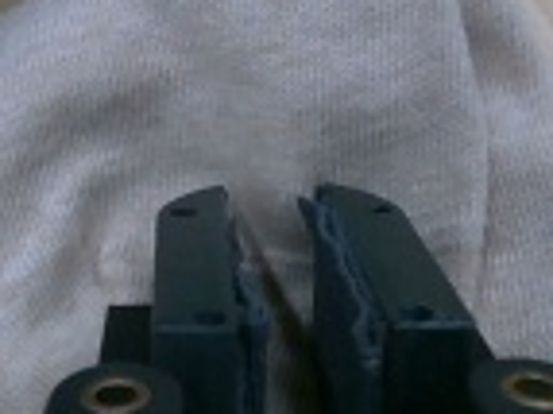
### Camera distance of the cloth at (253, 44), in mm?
It's 91 mm away.

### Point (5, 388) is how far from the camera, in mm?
Maybe 91 mm.

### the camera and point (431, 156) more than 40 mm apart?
yep

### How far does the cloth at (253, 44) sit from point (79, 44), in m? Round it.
Estimated: 0.02 m.

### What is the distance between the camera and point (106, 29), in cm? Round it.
It's 9 cm away.

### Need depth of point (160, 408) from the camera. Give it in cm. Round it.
It's roughly 6 cm from the lens.

